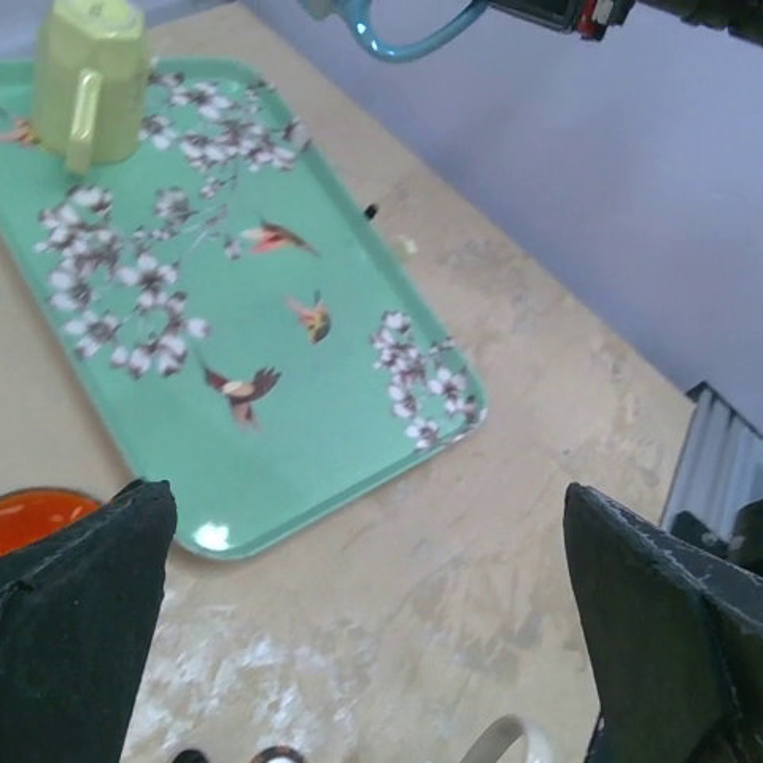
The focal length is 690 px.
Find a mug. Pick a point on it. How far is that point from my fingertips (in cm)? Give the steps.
Where the fingertips would meet: pixel (368, 499), depth: about 14.8 cm
Mug: pixel (92, 54), depth: about 47.5 cm
Ahead = object depth - fingertip depth = 47.5 - 14.8 = 32.7 cm
Right of the fingertips: about -21.1 cm
Down from the fingertips: about -25.7 cm
Total distance = sqrt(ahead^2 + right^2 + down^2) = sqrt(32.7^2 + (-21.1)^2 + (-25.7)^2) = 46.6 cm
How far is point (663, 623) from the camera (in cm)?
9.3
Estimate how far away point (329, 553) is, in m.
0.485
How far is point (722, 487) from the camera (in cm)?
73.0
